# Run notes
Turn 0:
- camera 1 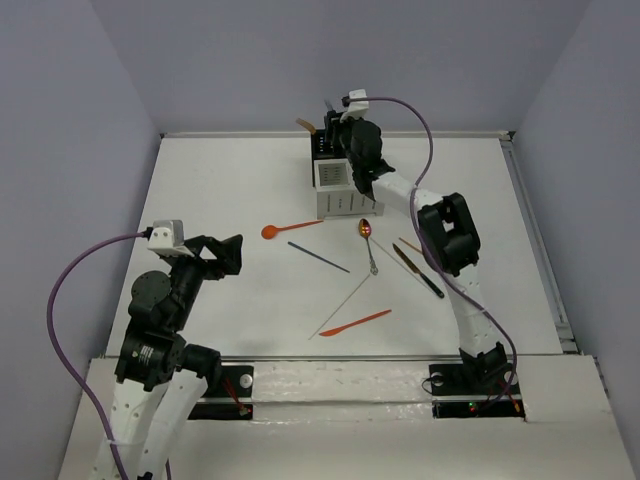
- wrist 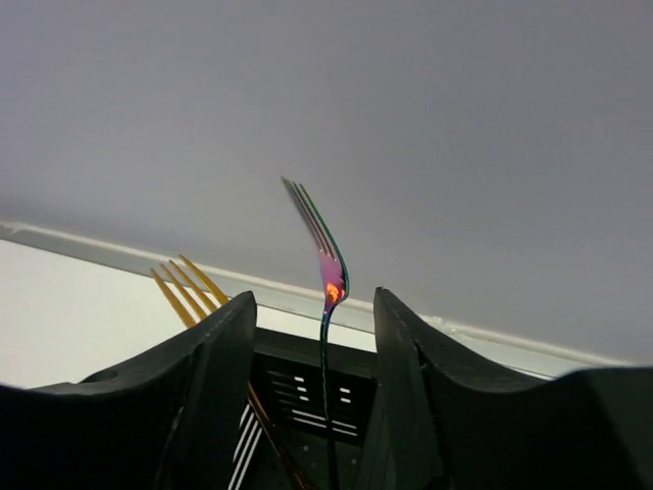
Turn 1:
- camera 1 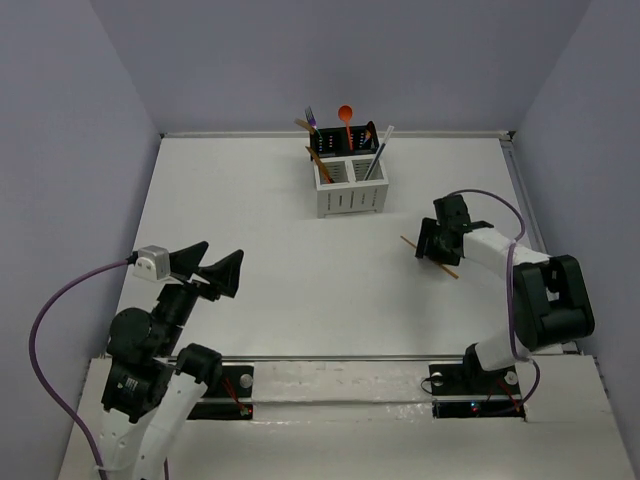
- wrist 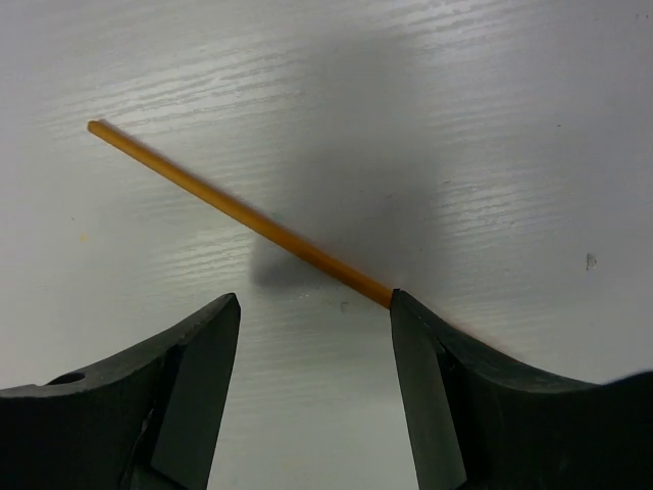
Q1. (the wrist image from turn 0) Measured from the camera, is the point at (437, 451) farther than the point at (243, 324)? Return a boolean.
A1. false

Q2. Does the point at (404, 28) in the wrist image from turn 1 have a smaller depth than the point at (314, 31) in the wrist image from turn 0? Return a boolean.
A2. true

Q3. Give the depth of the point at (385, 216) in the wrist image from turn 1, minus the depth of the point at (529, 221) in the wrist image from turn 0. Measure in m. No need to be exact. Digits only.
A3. -0.13

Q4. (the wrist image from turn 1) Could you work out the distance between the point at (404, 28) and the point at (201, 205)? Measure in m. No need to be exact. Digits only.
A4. 0.09

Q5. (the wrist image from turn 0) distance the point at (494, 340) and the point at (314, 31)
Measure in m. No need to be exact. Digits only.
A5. 0.30

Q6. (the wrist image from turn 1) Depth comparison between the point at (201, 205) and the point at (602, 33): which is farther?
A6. point at (201, 205)

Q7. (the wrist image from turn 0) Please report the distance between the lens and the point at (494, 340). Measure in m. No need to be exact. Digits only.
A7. 0.37

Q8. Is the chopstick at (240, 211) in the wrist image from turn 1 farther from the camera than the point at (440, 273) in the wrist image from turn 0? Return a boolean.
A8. false

